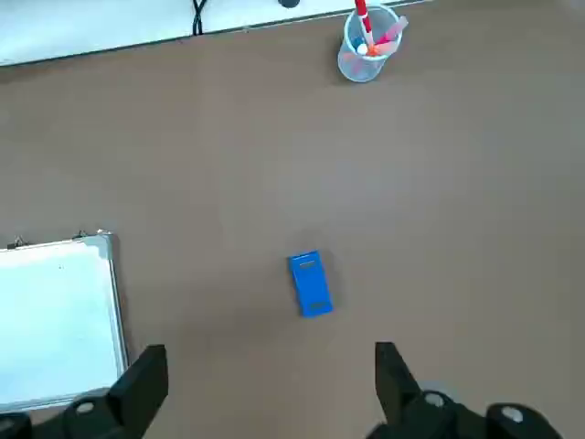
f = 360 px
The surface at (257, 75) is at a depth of 25 inches.
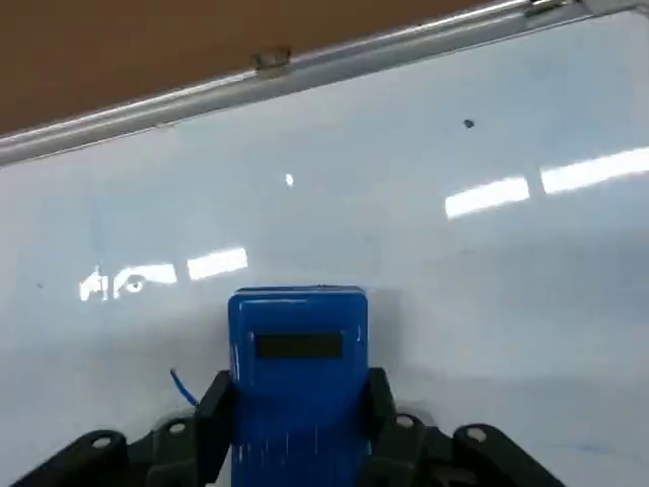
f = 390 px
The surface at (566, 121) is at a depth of 6 inches.
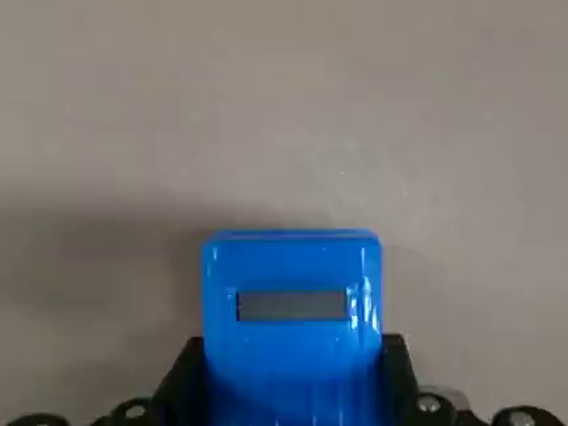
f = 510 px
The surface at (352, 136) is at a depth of 7 inches.
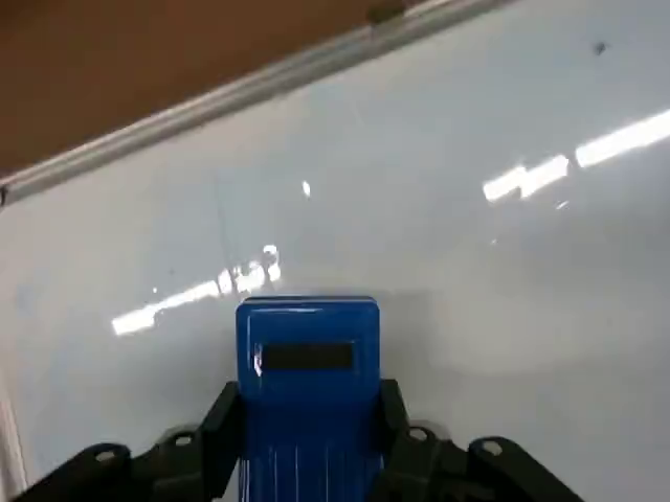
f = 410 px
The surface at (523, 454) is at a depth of 4 inches.
